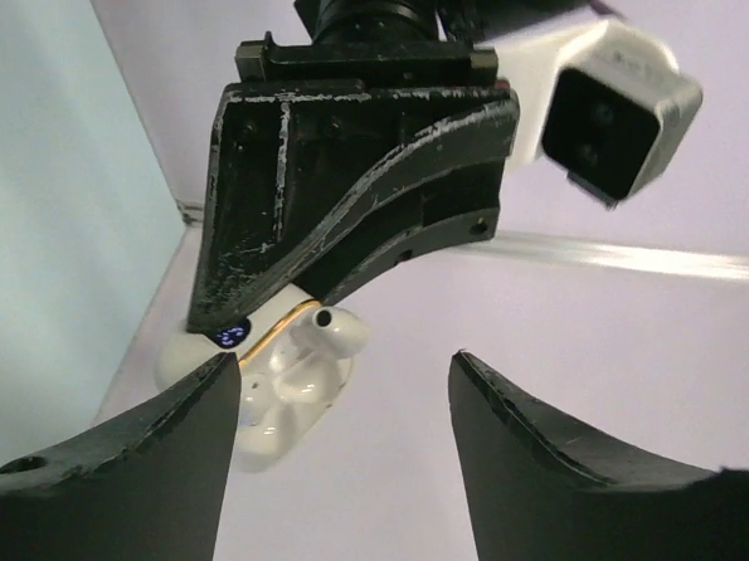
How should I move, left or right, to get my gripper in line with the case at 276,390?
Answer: My answer: left.
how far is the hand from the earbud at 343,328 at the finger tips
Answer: Something like 0.6 inches.
